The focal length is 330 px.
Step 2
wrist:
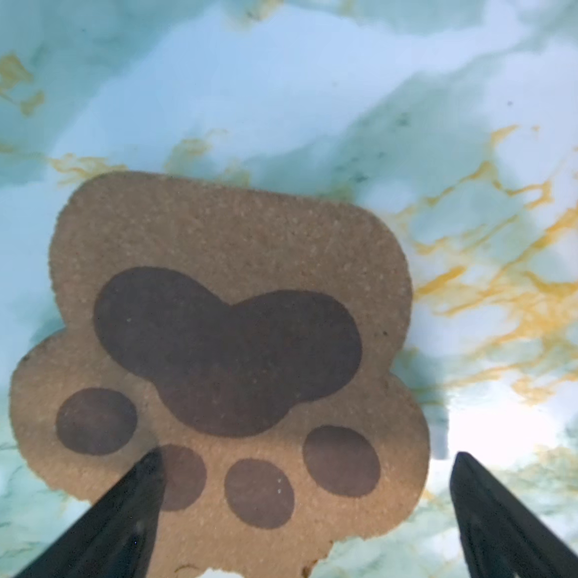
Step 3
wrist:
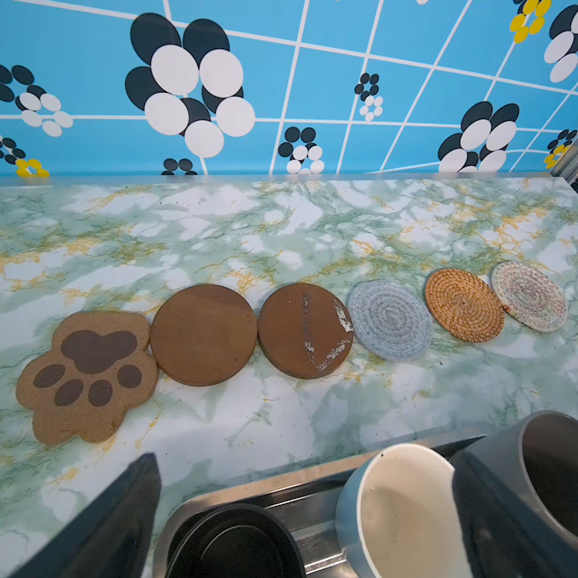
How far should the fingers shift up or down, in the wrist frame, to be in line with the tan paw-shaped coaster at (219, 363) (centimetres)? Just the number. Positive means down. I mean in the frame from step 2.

-3.0

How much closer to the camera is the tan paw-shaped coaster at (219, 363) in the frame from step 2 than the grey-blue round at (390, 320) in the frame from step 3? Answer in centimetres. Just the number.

32.0

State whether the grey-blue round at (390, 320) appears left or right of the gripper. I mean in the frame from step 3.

right

